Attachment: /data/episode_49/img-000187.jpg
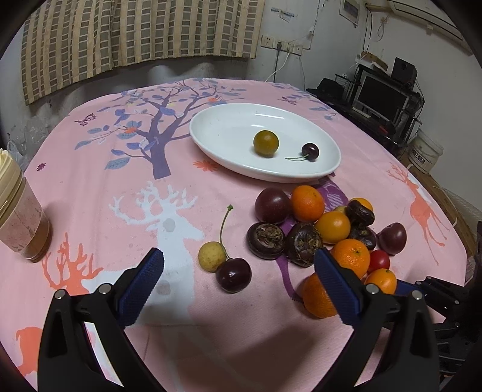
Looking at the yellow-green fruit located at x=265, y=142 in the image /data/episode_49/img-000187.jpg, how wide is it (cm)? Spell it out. four centimetres
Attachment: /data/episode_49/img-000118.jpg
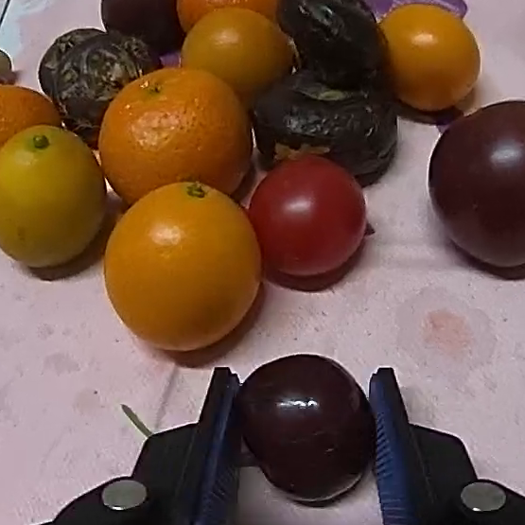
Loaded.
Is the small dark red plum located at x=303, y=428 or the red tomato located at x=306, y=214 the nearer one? the small dark red plum
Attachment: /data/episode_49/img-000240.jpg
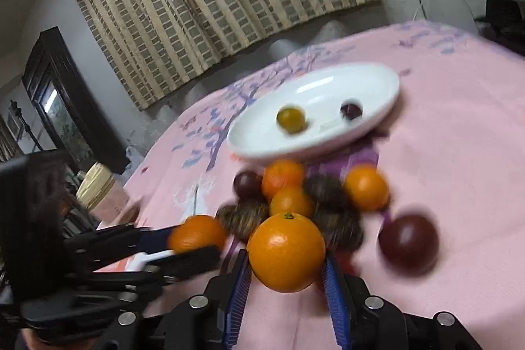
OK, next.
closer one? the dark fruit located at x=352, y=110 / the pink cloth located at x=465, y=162 the pink cloth
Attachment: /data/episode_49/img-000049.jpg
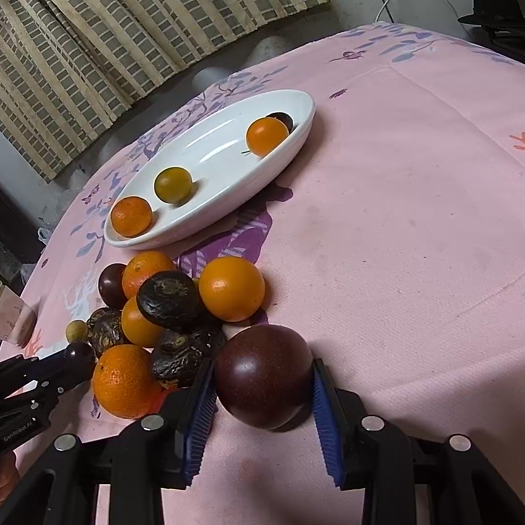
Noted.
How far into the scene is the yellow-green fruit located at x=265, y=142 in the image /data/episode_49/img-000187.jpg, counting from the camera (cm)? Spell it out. twenty-five centimetres
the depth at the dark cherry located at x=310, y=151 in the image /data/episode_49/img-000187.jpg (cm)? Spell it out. twenty-eight centimetres
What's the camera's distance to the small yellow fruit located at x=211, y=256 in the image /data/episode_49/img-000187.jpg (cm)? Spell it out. fifteen centimetres
